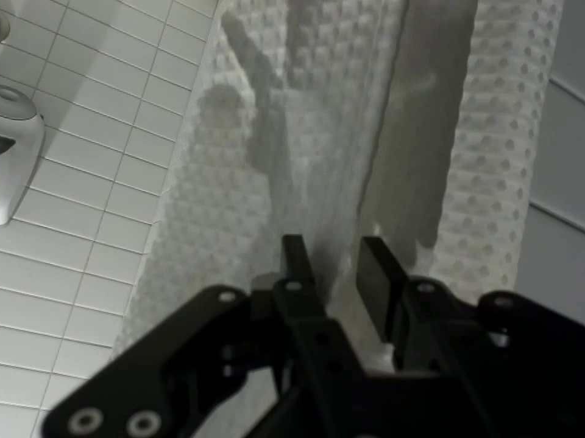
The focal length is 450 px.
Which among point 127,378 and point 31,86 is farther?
point 31,86

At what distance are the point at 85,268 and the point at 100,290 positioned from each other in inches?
2.52

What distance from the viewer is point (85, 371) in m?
1.001

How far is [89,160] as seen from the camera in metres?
1.036

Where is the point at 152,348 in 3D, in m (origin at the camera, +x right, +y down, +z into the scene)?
(-0.030, 0.028, 0.095)

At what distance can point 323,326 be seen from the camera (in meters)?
0.100

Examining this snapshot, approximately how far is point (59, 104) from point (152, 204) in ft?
1.048

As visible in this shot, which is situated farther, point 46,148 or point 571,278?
point 46,148

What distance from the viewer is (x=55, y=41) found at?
1.029m

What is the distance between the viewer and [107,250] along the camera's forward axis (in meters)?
1.039

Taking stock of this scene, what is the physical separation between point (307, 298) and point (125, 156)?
1058 millimetres

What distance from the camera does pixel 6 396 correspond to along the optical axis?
3.028 feet

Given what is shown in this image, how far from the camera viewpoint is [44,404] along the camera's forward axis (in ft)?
3.132

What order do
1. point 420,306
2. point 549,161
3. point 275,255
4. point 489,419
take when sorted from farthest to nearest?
point 549,161 → point 275,255 → point 420,306 → point 489,419

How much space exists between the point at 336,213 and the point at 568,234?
0.150 m

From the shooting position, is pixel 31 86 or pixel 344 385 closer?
pixel 344 385

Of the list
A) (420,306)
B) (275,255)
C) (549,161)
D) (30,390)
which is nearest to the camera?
(420,306)

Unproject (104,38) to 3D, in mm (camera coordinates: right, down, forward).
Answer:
(-471, -455, 1083)

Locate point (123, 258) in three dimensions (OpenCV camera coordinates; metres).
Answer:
(-0.412, 0.096, 1.056)

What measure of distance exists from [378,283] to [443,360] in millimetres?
57

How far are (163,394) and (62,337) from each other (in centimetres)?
105.5

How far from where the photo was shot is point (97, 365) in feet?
3.327

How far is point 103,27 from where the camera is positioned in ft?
3.558
